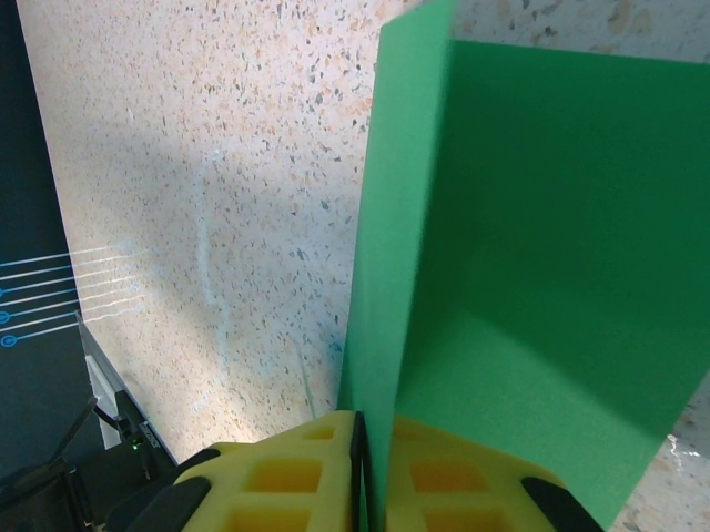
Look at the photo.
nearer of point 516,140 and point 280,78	point 516,140
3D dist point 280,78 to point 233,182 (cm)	5.9
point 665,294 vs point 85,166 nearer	point 665,294
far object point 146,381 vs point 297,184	point 146,381
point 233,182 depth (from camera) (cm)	19.8
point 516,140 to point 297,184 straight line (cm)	9.2
